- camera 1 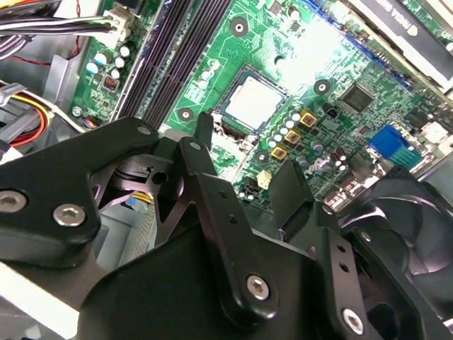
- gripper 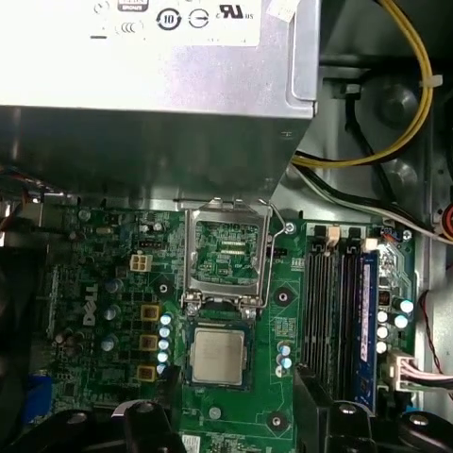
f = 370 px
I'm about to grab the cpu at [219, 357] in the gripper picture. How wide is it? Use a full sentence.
A grasp on the cpu at [219, 357] in the gripper picture requires a jaw opening of about 3.0 cm.
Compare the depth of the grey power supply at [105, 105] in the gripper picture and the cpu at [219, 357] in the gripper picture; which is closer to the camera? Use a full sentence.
Depth-wise, of the grey power supply at [105, 105] in the gripper picture and the cpu at [219, 357] in the gripper picture, the nearer is the grey power supply.
